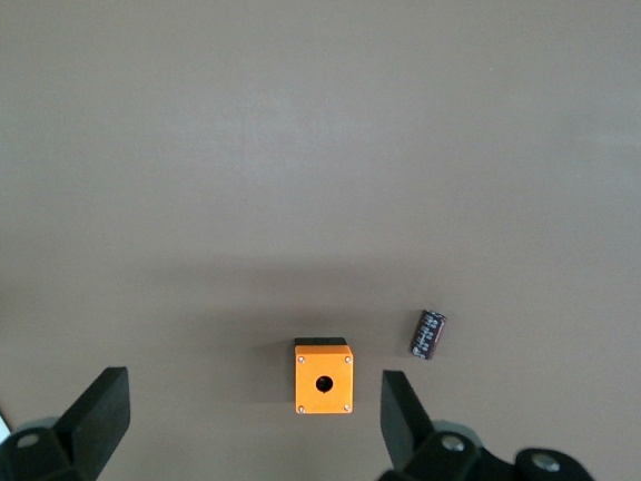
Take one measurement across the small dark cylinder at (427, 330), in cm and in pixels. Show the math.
Real size ≈ 6.5 cm
Endpoints: (418, 357), (435, 312)
Apparent size = √((435 - 418)² + (357 - 312)²) = 48 px
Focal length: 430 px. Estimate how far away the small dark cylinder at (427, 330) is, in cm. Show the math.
Distance = focal length × real size / apparent size = 430 × 6.5 / 48 = 58.2 cm
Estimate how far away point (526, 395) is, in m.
0.614
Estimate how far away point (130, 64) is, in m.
0.562
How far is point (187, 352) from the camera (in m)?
0.598
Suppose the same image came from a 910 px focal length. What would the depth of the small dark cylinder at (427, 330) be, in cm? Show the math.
Distance = focal length × real size / apparent size = 910 × 6.5 / 48 = 123.2 cm
